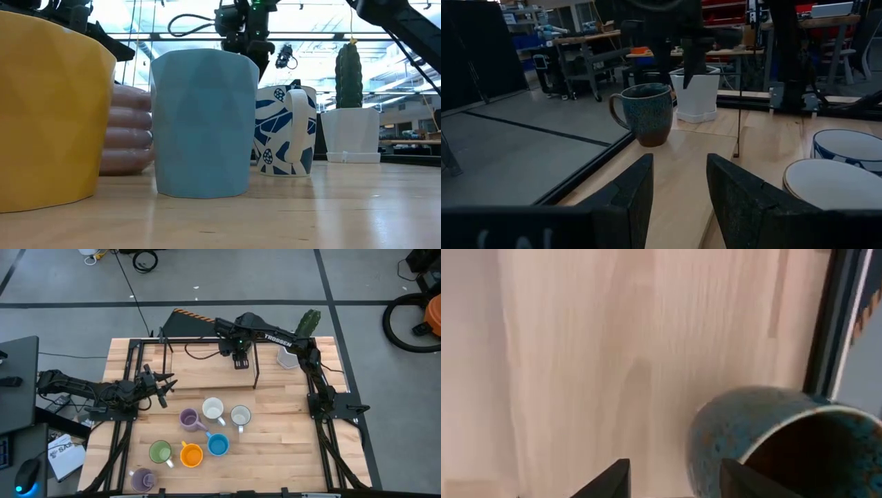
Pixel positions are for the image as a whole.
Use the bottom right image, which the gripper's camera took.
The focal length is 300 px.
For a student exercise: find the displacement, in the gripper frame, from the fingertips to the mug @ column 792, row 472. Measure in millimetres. 86 mm right, 51 mm down and 82 mm forward.
